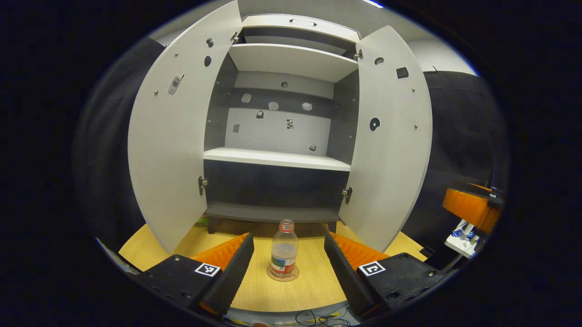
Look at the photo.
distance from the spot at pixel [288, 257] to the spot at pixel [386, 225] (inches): 9.0
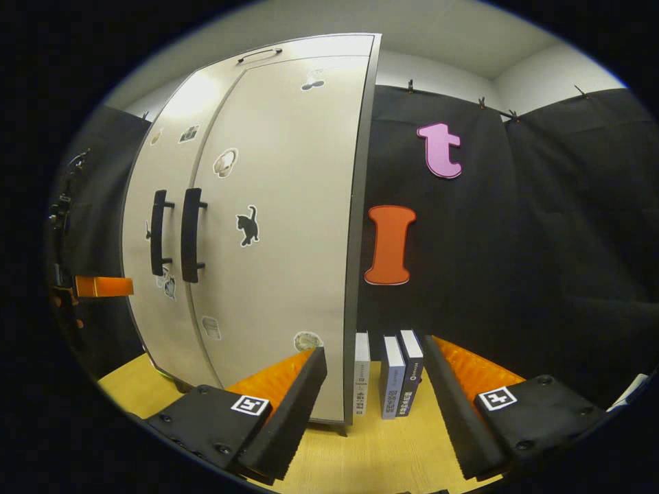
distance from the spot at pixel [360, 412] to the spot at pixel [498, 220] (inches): 37.1
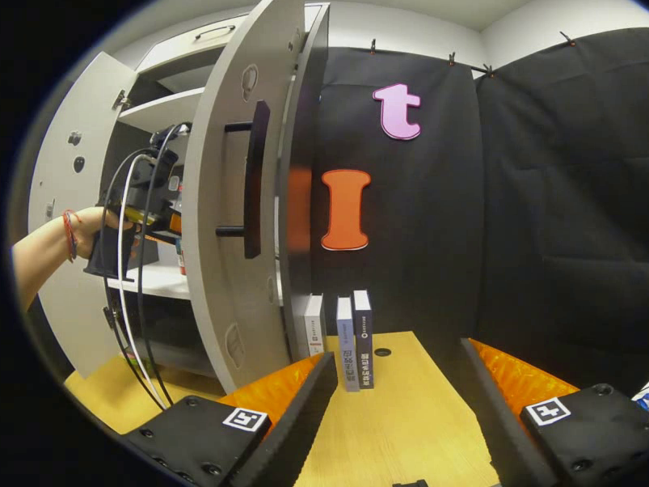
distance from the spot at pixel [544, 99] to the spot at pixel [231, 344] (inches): 44.6
